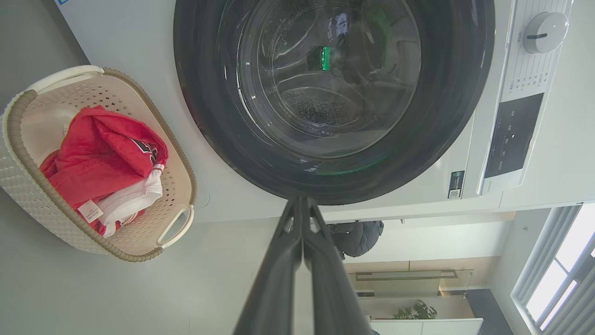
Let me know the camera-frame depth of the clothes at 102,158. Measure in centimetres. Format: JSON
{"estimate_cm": 35.1}

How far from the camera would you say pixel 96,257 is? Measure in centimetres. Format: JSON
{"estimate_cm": 42.1}

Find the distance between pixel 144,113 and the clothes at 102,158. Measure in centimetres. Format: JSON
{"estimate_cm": 9.8}

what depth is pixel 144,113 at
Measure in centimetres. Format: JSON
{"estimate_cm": 37.8}

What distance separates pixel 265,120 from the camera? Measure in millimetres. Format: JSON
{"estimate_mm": 437}

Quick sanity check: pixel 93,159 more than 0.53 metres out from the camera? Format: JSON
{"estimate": false}

